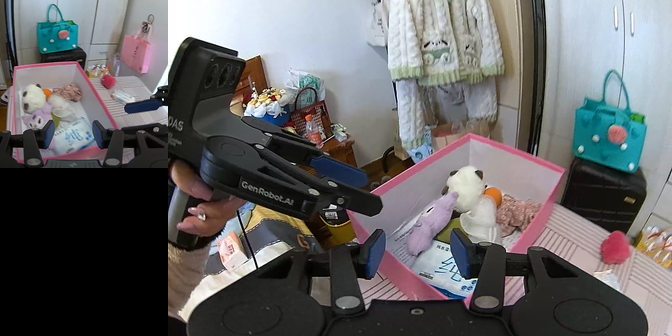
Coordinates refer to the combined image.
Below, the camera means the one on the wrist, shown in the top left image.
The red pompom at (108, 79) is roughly 62 mm across.
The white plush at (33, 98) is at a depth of 353 mm.
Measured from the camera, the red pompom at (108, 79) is 519 mm away.
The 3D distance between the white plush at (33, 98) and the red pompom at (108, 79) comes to 305 mm.
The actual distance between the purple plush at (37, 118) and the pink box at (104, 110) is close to 157 mm.
